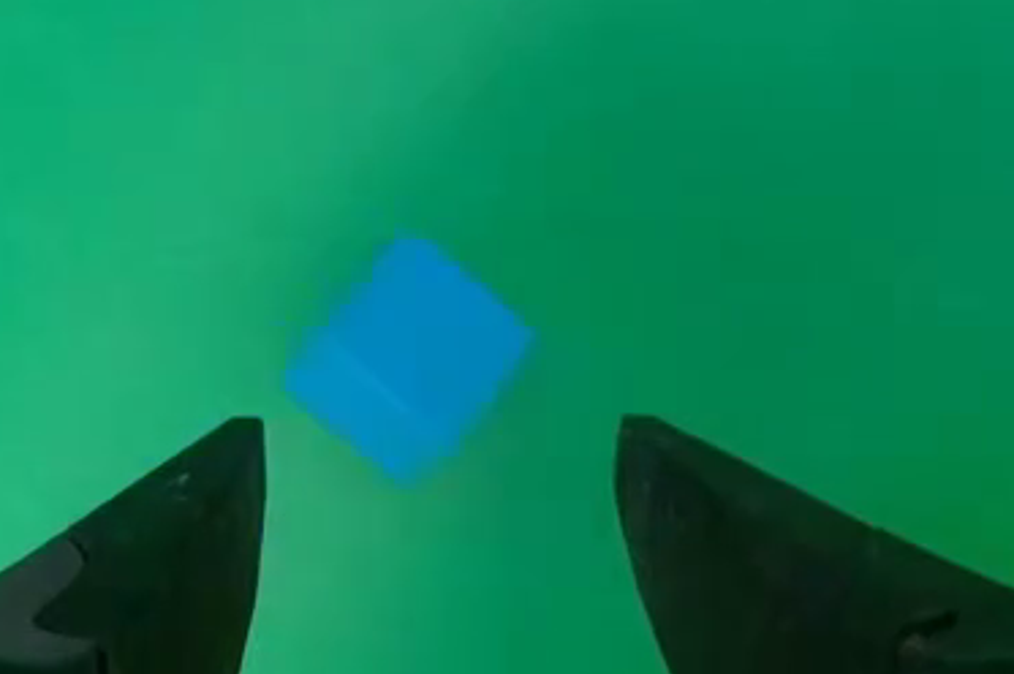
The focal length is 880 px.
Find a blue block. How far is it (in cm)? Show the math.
Position in the image: (400, 373)
Edges: (345, 435), (476, 282)
Apparent size = √((476 - 345)² + (435 - 282)²) = 201 px
Physical size ≈ 3.5 cm
Depth = focal length × physical size / apparent size = 880 × 3.5 / 201 = 15.3 cm
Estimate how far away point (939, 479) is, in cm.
14.4
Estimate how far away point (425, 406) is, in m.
0.150
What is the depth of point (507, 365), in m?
0.151
